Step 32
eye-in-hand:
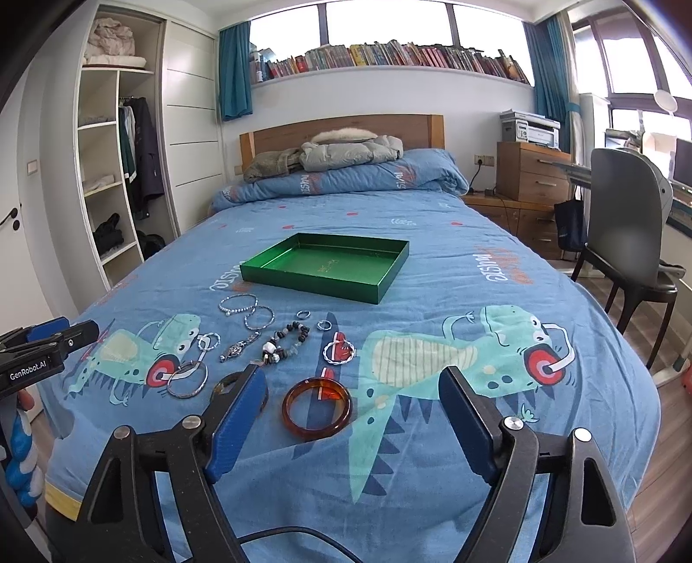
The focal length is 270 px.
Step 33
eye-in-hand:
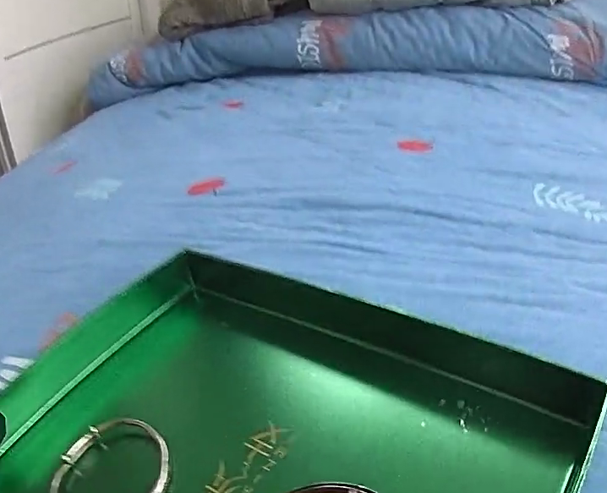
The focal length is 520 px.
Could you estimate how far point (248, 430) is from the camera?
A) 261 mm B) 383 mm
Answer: A
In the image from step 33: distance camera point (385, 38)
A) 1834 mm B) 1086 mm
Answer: B
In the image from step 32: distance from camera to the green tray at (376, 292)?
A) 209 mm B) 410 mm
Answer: B
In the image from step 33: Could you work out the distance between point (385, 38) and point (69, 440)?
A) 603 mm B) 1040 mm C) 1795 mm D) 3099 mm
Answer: B
